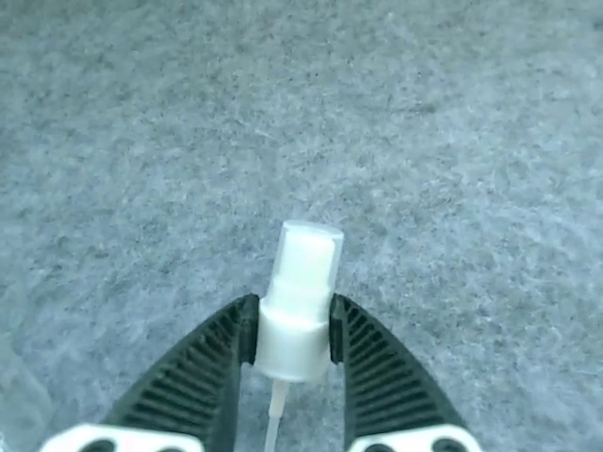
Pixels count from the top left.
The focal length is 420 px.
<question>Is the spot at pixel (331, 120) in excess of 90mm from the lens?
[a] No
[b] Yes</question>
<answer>[b]</answer>
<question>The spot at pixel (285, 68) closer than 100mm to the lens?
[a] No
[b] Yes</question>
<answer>[a]</answer>
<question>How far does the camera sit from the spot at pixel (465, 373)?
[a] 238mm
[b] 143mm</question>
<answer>[b]</answer>
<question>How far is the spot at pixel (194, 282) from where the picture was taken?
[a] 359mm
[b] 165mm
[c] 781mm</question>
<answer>[b]</answer>
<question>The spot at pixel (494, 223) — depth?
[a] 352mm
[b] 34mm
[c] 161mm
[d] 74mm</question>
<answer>[c]</answer>
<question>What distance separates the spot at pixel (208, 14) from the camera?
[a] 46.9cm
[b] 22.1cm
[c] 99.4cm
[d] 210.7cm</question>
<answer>[b]</answer>
